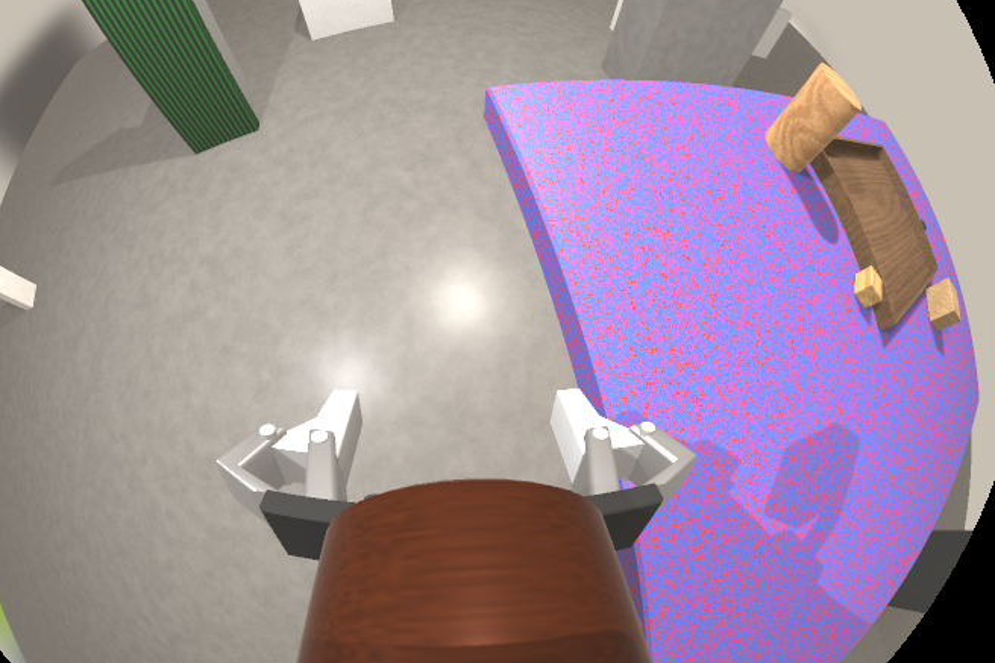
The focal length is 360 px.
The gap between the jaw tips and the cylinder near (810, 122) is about 292 millimetres.
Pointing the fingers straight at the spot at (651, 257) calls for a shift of 97 millimetres right and 32 millimetres up.
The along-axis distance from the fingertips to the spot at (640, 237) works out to 69 millimetres.
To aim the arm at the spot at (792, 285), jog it 207 millimetres right and 22 millimetres up.
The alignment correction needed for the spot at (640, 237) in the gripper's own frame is 93 millimetres right and 40 millimetres up.
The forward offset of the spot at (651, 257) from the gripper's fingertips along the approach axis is 62 millimetres.
